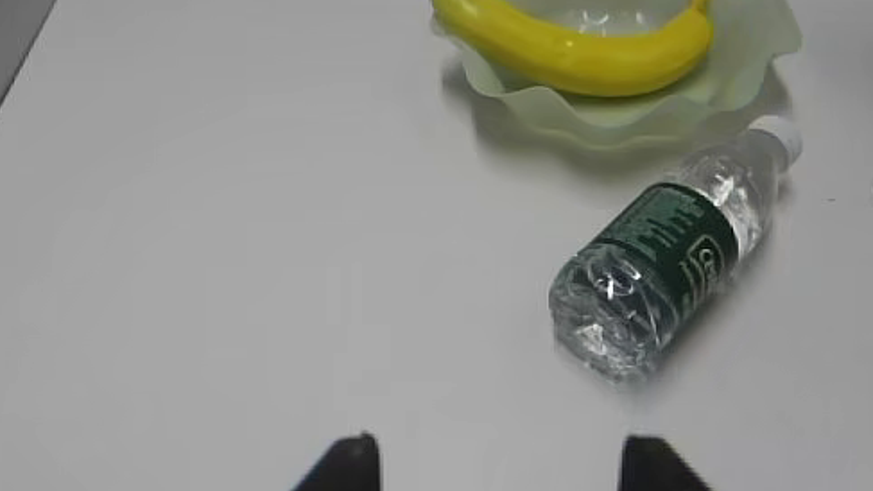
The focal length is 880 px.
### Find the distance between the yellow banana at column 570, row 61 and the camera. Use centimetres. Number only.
53

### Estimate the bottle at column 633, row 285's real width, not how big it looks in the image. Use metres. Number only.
0.06

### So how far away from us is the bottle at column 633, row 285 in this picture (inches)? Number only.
15

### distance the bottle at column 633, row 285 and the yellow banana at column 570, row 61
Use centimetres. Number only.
19

